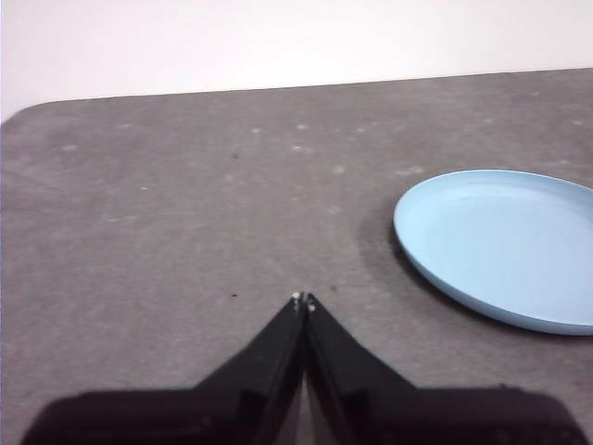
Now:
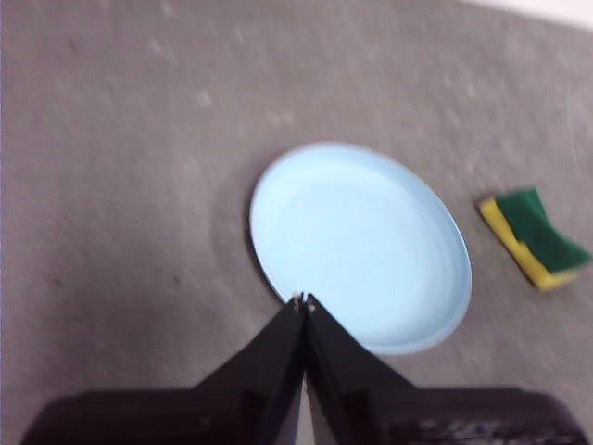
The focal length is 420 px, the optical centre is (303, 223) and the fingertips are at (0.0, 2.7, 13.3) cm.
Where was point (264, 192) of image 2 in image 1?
[402, 216]
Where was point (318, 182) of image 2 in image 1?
[458, 205]
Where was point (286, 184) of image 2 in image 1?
[425, 207]
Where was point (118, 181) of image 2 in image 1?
[275, 226]
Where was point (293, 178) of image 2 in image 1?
[431, 203]
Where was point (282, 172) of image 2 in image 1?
[418, 197]
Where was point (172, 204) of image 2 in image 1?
[322, 236]
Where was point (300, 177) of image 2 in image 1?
[438, 202]
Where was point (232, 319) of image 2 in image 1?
[394, 317]
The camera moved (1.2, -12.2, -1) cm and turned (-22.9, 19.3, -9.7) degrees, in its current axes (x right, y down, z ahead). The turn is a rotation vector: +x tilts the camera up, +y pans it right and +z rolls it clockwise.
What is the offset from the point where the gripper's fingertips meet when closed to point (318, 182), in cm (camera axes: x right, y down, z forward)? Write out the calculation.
Same point in image 1: (458, 205)
Lens distortion: small
Corrected for the turn = (458, 205) rotated by (22.9, -19.3, 9.7) degrees = (331, 47)
Parallax in y = 47 - 182 = -135 px
Pixels from centre = 47 - 223 = -176 px
Depth = (focal length * move down - pixels from centre * move ahead) / parallax = (420 * (-12.2) - (-176) * (-1)) / (-135) = (-5124 - 176) / (-135) = -5300 / (-135) = 39.3 cm
Right of the camera = (x - centre x) * depth / focal length = (318 - 303) * 39.3 / 420 = 1.4 cm
Down from the camera = (y - centre y) * depth / focal length = (182 - 223) * 39.3 / 420 = -3.8 cm
Offset = (right, down, depth) - fingertips = (1.4, -3.8, 39.3) - (0.0, 2.7, 13.3) = (1.4, -6.5, 26.0) cm
Between the fingers? no
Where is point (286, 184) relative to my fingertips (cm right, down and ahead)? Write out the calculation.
Same point in image 1: (425, 207)
Lens distortion: small
Corrected for the turn = (425, 207) rotated by (22.9, -19.3, 9.7) degrees = (299, 41)
Parallax in y = 41 - 184 = -143 px
Pixels from centre = 41 - 223 = -182 px
Depth = (focal length * move down - pixels from centre * move ahead) / parallax = (420 * (-12.2) - (-182) * (-1)) / (-143) = (-5124 - 182) / (-143) = -5306 / (-143) = 37.1 cm
Right of the camera = (x - centre x) * depth / focal length = (286 - 303) * 37.1 / 420 = -1.5 cm
Down from the camera = (y - centre y) * depth / focal length = (184 - 223) * 37.1 / 420 = -3.4 cm
Offset = (right, down, depth) - fingertips = (-1.5, -3.4, 37.1) - (0.0, 2.7, 13.3) = (-1.5, -6.1, 23.8) cm
Between the fingers? no
